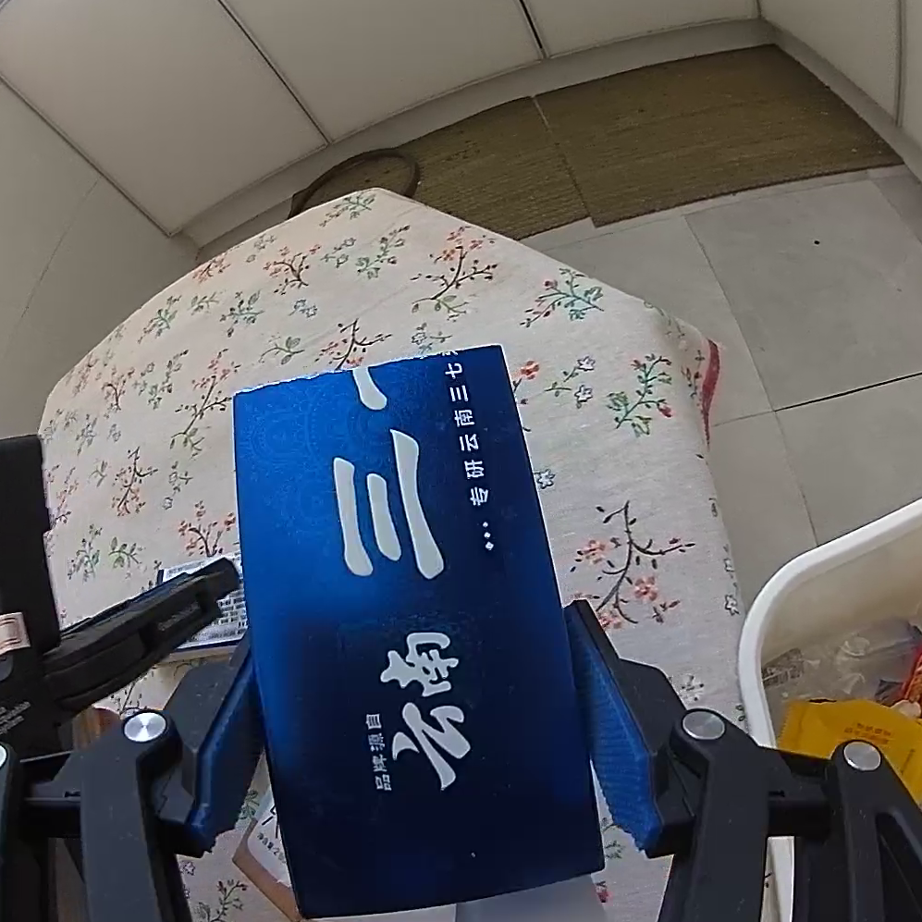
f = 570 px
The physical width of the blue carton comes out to 5.6 cm.
